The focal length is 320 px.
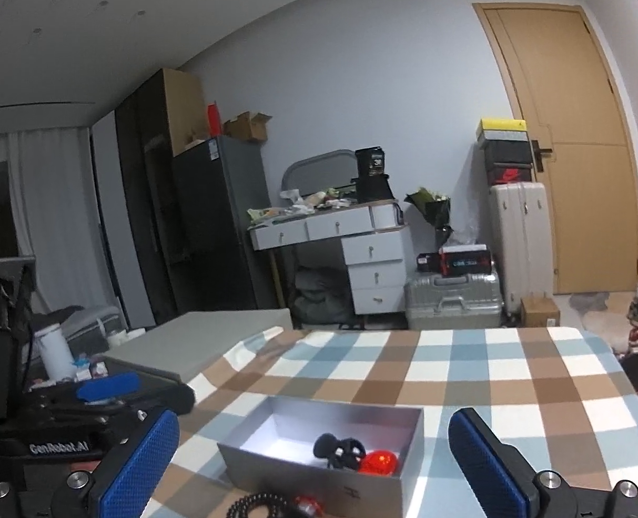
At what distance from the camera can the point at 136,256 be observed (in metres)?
2.725

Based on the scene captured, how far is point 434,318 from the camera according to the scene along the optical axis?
4.754 ft

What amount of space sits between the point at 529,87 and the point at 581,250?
114.3 cm

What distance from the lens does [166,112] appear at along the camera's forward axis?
2280 millimetres

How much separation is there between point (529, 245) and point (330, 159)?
1.414m

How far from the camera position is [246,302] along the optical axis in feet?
7.266

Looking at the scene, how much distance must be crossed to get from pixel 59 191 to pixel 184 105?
1.645 meters

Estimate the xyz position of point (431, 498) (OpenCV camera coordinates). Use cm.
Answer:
(10.4, 20.8, 21.8)

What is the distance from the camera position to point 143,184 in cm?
254.5

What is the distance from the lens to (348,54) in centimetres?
207.6

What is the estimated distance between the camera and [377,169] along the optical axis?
1.780m

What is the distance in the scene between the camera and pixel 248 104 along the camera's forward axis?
2481 millimetres

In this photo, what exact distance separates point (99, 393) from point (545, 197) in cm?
178.2

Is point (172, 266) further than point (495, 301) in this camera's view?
Yes

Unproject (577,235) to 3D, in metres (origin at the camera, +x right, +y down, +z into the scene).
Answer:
(1.716, -0.248, 1.662)

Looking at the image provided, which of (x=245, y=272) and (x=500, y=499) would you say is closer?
(x=500, y=499)

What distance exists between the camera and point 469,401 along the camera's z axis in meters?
0.354

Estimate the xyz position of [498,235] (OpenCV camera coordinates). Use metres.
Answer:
(0.965, -0.159, 1.569)

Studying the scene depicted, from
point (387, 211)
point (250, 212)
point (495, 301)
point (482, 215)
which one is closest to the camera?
point (495, 301)

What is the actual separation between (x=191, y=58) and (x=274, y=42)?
79.4 centimetres

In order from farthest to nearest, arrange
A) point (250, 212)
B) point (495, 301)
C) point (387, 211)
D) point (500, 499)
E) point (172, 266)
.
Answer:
1. point (172, 266)
2. point (250, 212)
3. point (387, 211)
4. point (495, 301)
5. point (500, 499)

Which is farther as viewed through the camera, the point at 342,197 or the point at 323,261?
the point at 323,261

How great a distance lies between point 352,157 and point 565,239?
5.098ft
